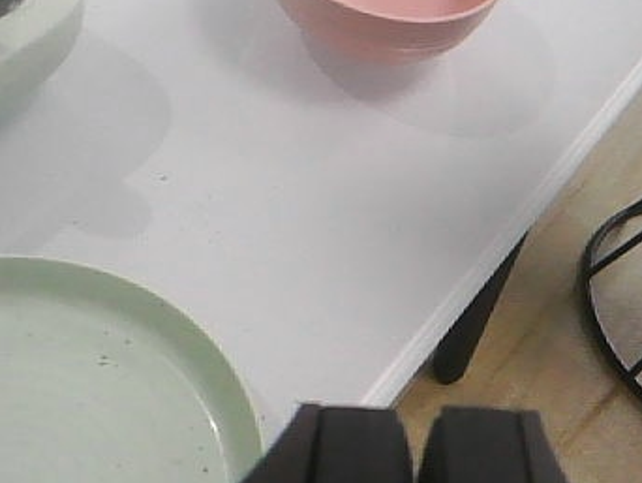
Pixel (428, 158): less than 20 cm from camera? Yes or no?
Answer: no
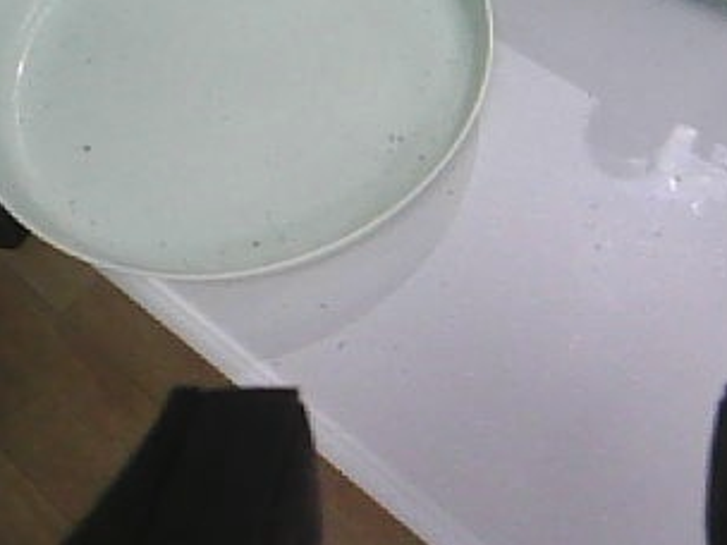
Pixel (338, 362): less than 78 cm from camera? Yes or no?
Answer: yes
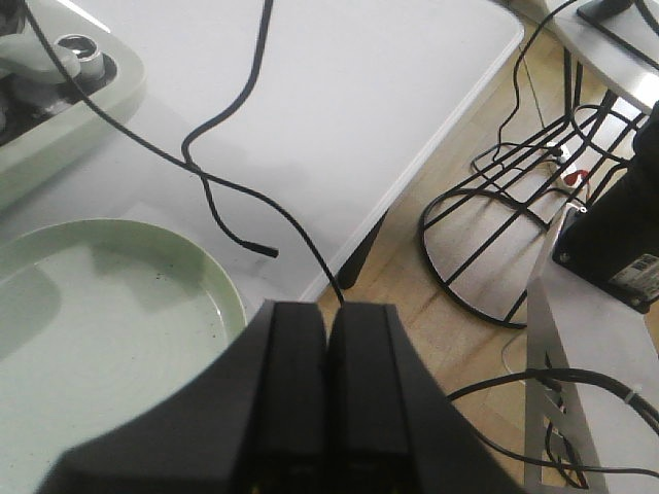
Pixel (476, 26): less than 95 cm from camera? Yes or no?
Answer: yes
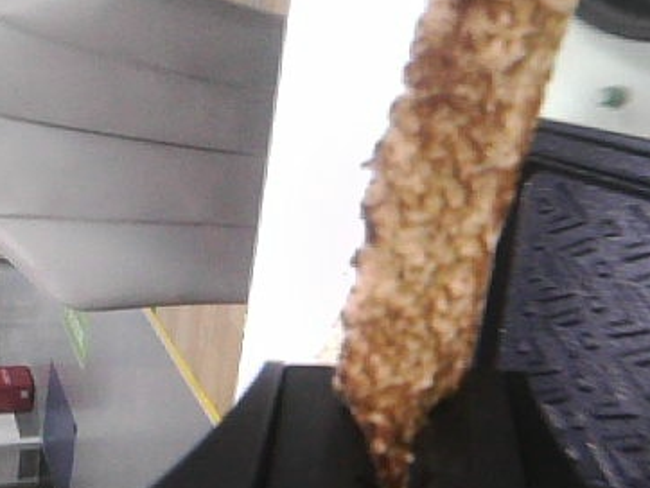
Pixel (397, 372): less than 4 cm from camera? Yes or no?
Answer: no
